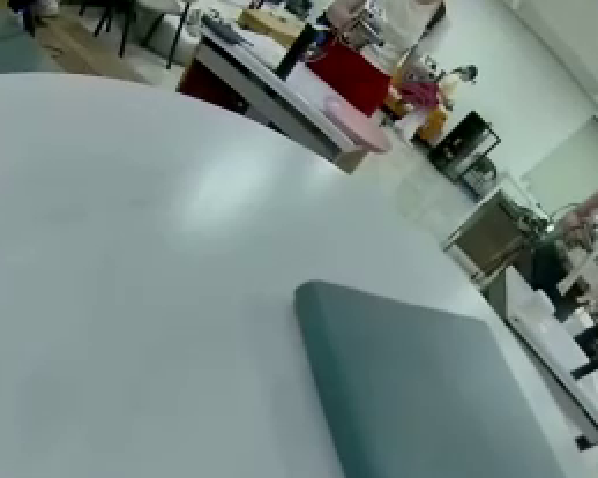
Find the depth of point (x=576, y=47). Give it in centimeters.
393.8
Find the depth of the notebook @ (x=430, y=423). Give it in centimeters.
12.1
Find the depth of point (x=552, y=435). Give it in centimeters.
18.2
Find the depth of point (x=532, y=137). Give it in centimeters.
478.6
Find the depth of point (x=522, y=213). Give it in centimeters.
279.0
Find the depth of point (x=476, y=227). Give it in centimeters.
308.2
